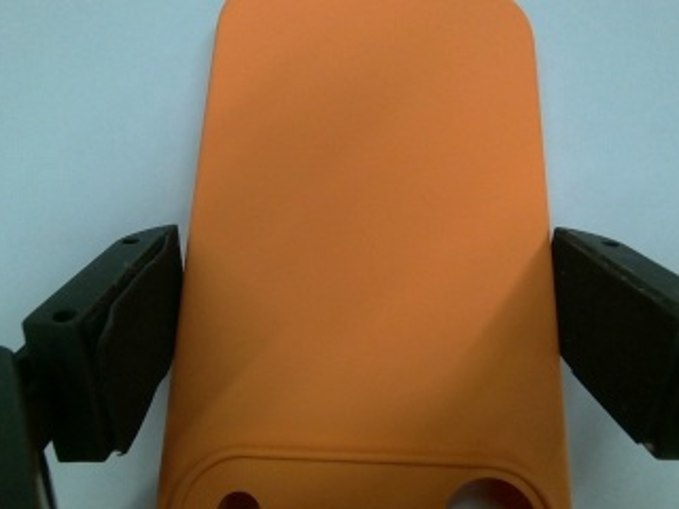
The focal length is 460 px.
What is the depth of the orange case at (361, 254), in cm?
8.8
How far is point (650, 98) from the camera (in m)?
0.12
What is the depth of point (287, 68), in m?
0.10
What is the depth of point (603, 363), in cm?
7.6
